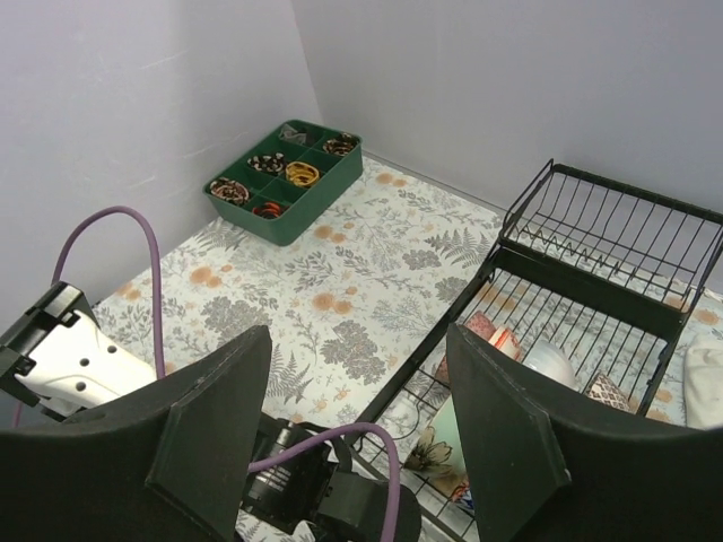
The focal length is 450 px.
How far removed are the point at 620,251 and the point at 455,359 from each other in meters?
0.763

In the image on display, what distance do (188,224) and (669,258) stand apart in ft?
3.139

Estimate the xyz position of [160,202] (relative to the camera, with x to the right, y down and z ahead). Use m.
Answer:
(-0.431, -0.157, 0.947)

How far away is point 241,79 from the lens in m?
0.951

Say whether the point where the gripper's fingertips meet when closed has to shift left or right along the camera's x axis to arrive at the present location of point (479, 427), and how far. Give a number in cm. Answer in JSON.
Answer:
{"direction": "right", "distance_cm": 3.0}

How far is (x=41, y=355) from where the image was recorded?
340 mm

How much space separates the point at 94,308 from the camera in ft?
2.926

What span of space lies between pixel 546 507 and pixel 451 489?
0.550 metres

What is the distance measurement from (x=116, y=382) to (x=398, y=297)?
1.673 ft

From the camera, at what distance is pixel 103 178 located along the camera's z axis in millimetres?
839

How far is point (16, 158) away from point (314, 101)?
2.141 feet

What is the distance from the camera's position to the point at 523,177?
828 mm

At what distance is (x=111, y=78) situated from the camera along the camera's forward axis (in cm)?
77.0

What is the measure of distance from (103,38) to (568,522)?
0.926 m

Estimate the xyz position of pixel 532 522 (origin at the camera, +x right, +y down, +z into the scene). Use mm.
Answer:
(29, 42, 74)

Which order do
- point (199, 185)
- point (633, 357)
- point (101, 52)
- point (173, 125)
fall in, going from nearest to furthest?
1. point (633, 357)
2. point (101, 52)
3. point (173, 125)
4. point (199, 185)

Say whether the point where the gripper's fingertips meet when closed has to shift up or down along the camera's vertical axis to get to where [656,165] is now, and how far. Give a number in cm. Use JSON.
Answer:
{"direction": "up", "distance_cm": 18.3}

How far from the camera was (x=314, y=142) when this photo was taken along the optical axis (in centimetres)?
103.4

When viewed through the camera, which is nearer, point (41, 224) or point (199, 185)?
point (41, 224)

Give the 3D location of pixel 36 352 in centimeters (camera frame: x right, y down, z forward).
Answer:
(-25.2, 6.0, 34.0)

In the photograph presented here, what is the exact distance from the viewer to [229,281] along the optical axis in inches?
34.57

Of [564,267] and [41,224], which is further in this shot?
[41,224]

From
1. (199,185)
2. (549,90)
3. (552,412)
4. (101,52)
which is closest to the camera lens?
(552,412)

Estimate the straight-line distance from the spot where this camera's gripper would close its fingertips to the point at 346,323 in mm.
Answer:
624

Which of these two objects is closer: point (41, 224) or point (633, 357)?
point (633, 357)

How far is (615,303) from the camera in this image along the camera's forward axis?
0.647 m

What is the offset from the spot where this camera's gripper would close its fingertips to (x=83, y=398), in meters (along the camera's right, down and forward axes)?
(-0.216, 0.076, 0.193)
